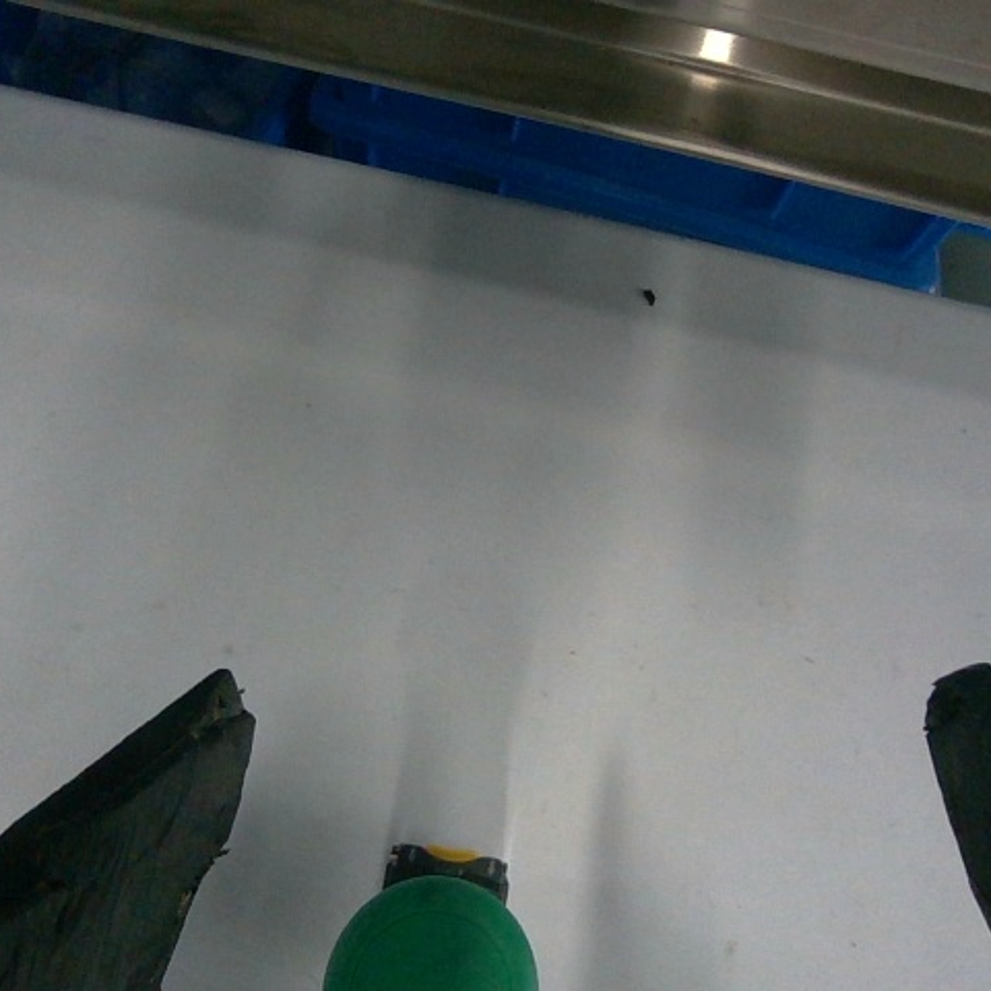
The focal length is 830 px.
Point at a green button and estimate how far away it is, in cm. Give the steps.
Location: (430, 936)
Edges: (341, 934), (525, 934)
Apparent span = 525 − 341 = 184 px
Physical span ≈ 3.3 cm
Depth = focal length × physical span / apparent span = 830 × 3.3 / 184 = 14.9 cm
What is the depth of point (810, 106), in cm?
18.7
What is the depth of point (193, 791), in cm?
8.4
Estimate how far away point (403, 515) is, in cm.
24.5
